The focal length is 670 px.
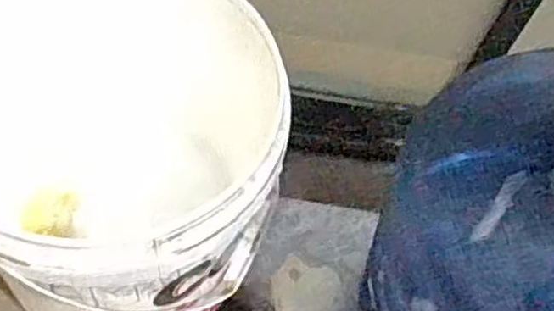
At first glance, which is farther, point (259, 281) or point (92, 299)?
point (259, 281)

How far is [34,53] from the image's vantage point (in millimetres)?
653

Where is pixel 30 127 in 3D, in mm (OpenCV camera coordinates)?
(-261, -29, 690)

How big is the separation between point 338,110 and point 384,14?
0.400 feet

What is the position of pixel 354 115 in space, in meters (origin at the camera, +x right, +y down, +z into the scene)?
(0.089, -0.047, 0.803)

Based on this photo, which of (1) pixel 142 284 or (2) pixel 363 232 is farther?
(2) pixel 363 232

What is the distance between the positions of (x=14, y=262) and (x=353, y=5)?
484 millimetres

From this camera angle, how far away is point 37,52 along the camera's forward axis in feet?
2.14

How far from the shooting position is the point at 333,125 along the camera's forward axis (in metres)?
0.81

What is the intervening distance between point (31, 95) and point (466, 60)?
1.498 feet

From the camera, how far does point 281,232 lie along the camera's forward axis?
2.685 ft

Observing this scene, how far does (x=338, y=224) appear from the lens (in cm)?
82.0

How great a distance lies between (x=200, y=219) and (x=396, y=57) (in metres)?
0.37

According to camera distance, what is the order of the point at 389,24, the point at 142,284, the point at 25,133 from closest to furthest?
the point at 142,284
the point at 25,133
the point at 389,24

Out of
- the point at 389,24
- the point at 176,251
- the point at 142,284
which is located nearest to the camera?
the point at 176,251

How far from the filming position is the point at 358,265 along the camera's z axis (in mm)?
798

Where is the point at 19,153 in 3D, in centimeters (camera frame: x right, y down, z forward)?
(-27.4, -0.1, 69.5)

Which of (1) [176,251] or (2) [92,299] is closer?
(1) [176,251]

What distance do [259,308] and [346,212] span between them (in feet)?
0.51

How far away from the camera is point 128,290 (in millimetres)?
556

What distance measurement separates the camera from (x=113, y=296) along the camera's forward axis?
0.56 m

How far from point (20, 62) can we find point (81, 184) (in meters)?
0.16

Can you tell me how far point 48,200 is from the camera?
731 millimetres
